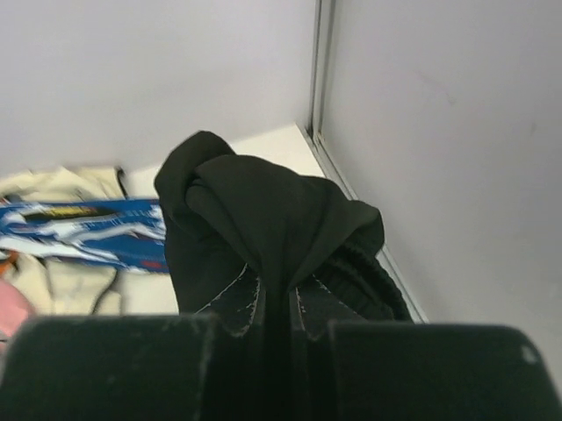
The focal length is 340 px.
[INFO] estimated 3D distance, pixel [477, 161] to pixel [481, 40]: 11.9 centimeters
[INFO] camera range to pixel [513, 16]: 27.8 centimeters
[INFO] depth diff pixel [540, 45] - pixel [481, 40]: -4.5 centimeters
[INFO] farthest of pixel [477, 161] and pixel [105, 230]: Pixel [105, 230]
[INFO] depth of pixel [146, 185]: 65.7 centimeters
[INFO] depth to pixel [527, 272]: 34.9 centimeters
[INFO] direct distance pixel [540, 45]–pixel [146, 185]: 61.1 centimeters
